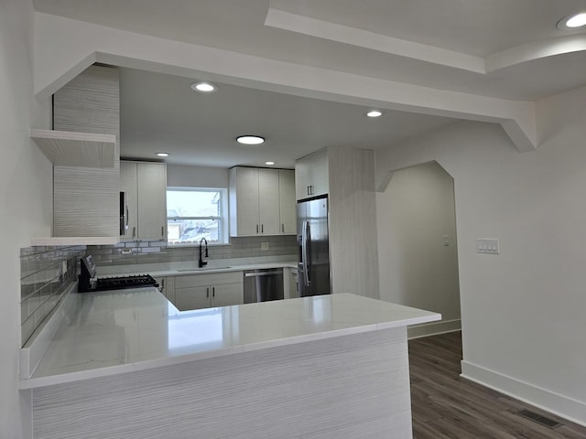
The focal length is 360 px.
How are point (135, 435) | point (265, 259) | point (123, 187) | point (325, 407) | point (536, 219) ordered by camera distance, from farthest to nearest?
point (265, 259) → point (123, 187) → point (536, 219) → point (325, 407) → point (135, 435)

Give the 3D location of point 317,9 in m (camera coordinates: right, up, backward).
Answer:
(0.11, 0.93, -1.59)

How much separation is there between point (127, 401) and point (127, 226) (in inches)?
135

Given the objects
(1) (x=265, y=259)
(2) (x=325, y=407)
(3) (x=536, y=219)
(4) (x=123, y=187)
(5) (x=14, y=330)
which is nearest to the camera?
(5) (x=14, y=330)

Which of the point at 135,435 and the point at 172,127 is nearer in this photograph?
the point at 135,435

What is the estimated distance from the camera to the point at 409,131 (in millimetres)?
3623

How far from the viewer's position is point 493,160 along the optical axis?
3064 millimetres

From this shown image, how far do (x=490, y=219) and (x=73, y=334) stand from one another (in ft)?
10.2

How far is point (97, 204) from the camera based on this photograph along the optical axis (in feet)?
6.07

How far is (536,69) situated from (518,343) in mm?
2082

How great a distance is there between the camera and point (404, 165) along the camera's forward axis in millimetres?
4027

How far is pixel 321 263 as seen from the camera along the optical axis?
425cm

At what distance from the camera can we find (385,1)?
155cm

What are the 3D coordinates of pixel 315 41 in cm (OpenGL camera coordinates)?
(11, 84, -170)

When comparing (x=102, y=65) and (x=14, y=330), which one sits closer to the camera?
(x=14, y=330)

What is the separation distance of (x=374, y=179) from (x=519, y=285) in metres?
2.06

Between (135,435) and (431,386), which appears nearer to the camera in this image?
(135,435)

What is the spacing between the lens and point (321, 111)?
9.49 feet

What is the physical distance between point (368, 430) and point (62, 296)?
1824 millimetres

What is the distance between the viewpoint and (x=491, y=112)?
259 cm

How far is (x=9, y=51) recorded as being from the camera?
1.02m

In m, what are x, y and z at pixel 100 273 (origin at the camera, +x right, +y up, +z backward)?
(-2.42, -0.67, -4.49)

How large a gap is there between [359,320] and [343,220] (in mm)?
2642
